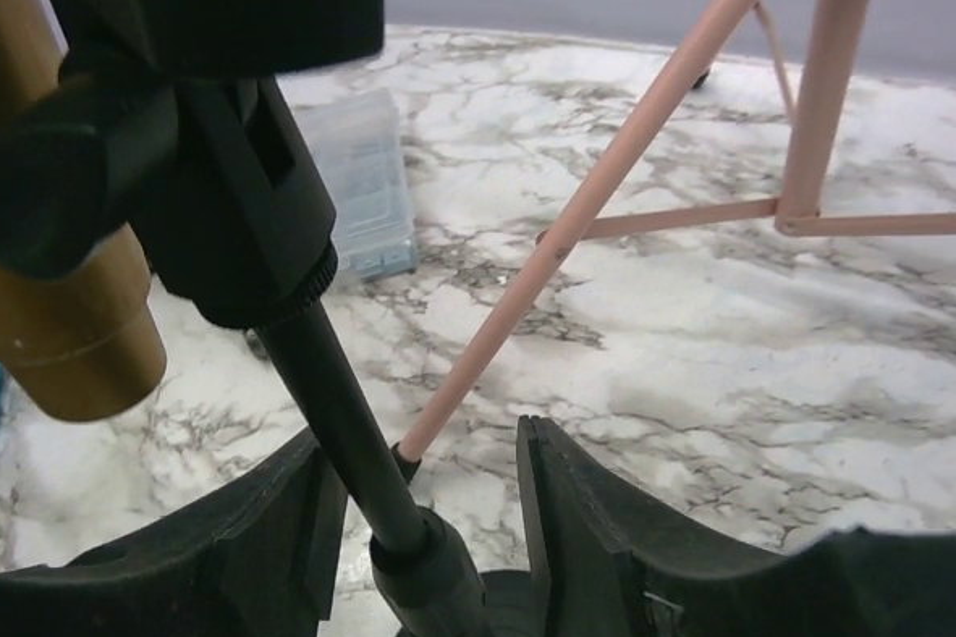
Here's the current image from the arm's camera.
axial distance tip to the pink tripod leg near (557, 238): 0.129 m
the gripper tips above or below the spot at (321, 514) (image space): above
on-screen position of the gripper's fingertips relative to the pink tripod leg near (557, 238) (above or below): below
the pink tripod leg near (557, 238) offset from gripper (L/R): 0.049 m right
